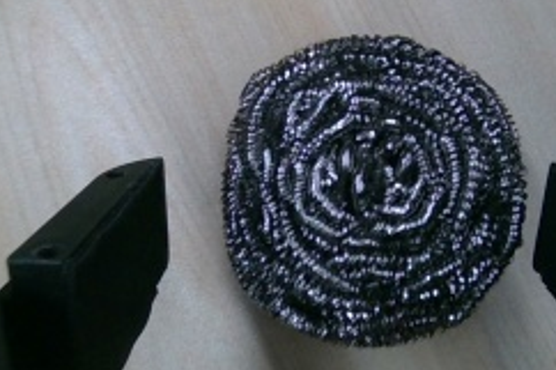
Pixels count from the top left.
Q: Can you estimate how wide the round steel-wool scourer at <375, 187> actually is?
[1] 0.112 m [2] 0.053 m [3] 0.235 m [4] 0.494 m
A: 2
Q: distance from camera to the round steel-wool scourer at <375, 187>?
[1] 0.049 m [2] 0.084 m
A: 2
